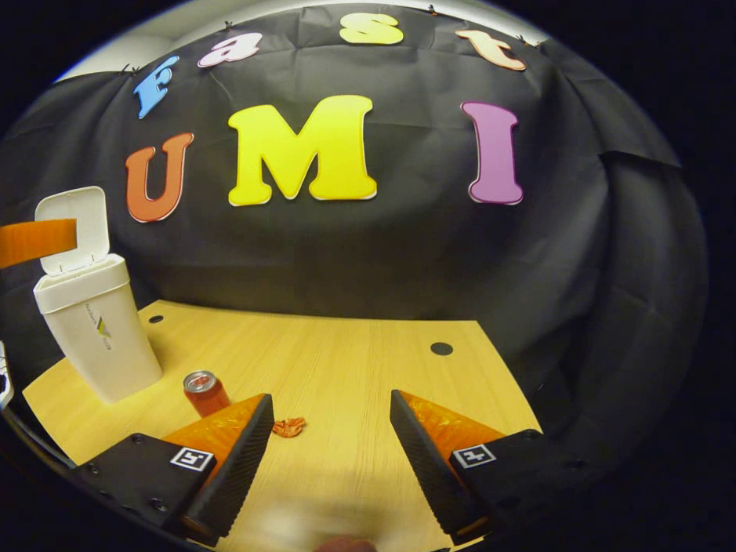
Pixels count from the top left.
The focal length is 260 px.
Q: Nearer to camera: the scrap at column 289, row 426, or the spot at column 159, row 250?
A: the scrap at column 289, row 426
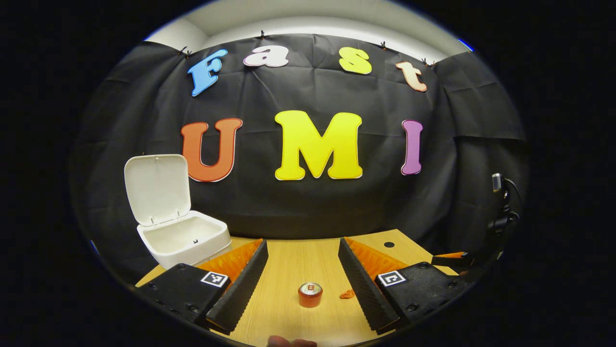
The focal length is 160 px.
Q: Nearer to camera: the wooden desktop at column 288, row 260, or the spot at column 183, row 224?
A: the spot at column 183, row 224
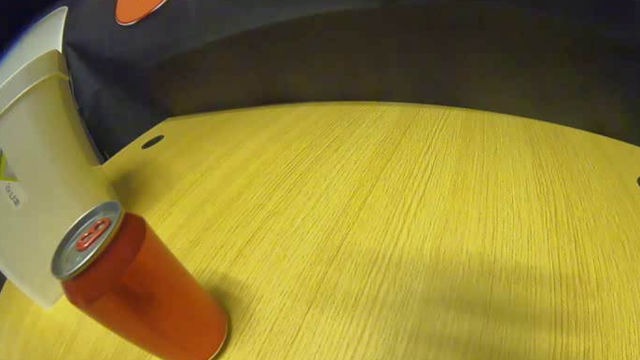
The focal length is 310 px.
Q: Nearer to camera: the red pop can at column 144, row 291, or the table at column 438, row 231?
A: the red pop can
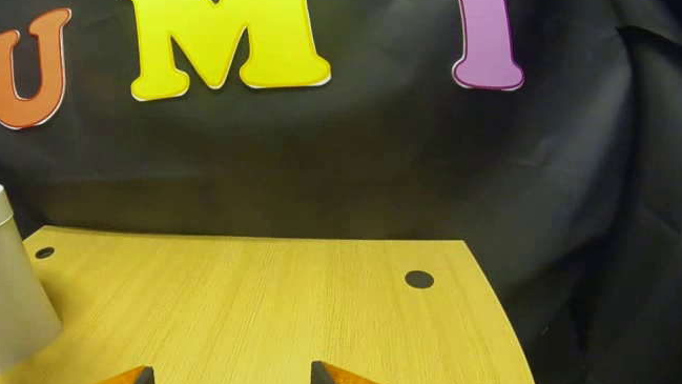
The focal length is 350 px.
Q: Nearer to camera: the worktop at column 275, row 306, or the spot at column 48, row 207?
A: the worktop at column 275, row 306
